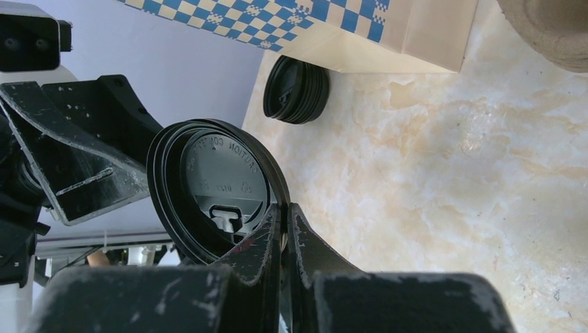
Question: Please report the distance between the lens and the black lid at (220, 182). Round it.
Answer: approx. 17cm

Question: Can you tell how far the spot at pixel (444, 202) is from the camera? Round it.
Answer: approx. 27cm

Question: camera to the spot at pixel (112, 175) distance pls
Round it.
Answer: approx. 19cm

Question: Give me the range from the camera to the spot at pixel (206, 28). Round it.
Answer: approx. 26cm

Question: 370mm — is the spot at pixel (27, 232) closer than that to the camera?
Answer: yes

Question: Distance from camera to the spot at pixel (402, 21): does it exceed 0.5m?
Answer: no

